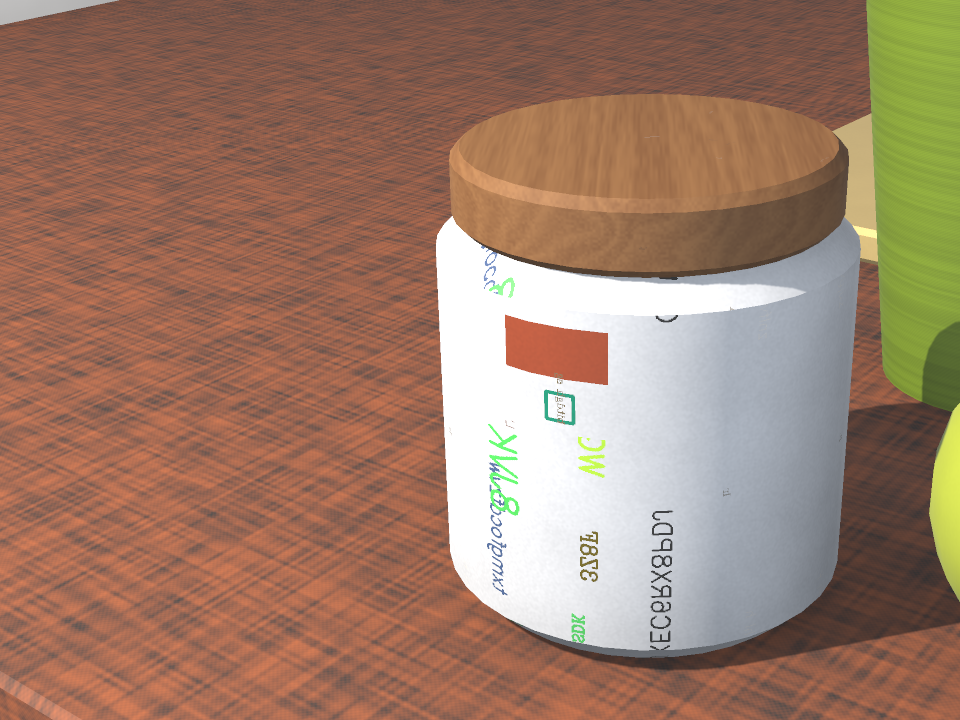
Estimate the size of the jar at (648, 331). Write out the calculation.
Actual size ≈ 12.1 cm
Endpoints: (648, 94), (648, 657)
Apparent size = 657 - 94 = 563 px
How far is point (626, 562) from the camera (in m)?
0.289
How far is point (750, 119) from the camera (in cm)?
31.0
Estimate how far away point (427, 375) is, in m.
0.433
